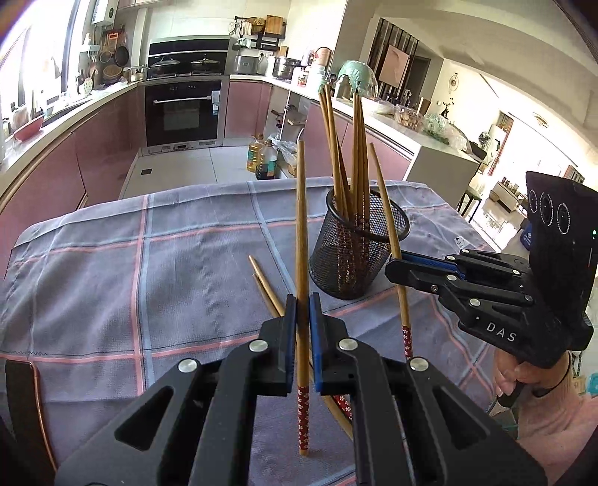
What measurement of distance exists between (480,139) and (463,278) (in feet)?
22.731

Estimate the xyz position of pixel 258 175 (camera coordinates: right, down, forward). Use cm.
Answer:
(-35.3, -54.4, 183.2)

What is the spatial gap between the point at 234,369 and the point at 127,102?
226.1 centimetres

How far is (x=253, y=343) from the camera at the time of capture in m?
0.081

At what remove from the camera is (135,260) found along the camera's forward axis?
22.2cm

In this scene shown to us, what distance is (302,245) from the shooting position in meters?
0.133

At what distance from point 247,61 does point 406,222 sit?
246.5cm

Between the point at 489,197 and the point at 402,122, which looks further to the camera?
the point at 489,197

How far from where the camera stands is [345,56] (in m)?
1.377

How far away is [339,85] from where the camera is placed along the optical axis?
1152 millimetres

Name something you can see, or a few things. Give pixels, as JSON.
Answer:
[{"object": "mesh holder", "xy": [358, 258]}]

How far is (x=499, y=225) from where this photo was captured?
2962 mm

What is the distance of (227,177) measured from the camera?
1.804 meters

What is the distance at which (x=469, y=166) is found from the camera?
87.6 cm

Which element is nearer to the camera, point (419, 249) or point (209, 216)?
point (209, 216)

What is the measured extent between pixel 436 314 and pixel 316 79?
1.680 metres

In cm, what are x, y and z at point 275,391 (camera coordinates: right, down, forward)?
(-0.9, 5.3, 6.8)
